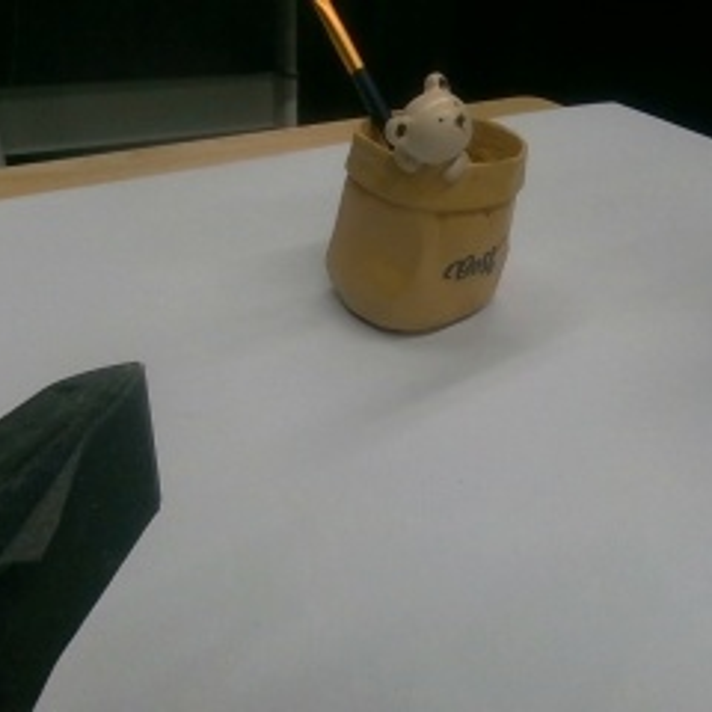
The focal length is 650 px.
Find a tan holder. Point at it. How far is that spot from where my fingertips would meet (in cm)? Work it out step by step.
Where the fingertips would meet: at (459, 399), depth ≈ 11.4 cm
Tan holder: at (419, 244), depth ≈ 26.3 cm
Ahead = object depth − fingertip depth = 26.3 − 11.4 = 14.9 cm
Right of the fingertips ≈ -0.3 cm
Down from the fingertips ≈ -5.3 cm
Straight-line distance = √(ahead² + right² + down²) = √(14.9² + (-0.3)² + (-5.3)²) = 15.8 cm
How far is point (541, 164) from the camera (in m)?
0.50
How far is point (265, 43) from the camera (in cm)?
173.2
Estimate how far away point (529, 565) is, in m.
0.20
